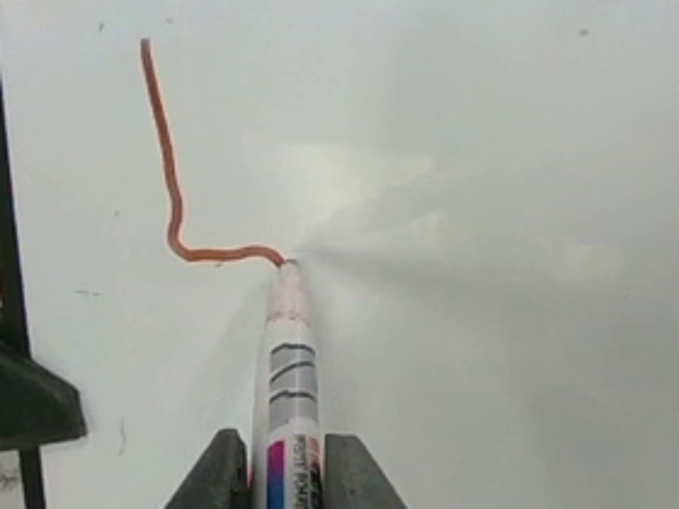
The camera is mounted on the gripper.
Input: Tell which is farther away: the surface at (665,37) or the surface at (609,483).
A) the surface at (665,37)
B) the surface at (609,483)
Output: B
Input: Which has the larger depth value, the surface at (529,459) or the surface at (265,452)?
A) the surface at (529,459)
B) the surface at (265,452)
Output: A
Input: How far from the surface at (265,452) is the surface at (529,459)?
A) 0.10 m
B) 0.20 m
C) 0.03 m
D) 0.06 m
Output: A
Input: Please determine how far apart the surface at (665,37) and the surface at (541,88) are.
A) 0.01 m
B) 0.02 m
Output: B
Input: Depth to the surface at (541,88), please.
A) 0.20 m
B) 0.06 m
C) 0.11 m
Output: A
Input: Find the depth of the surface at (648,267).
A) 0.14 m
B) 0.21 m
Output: B
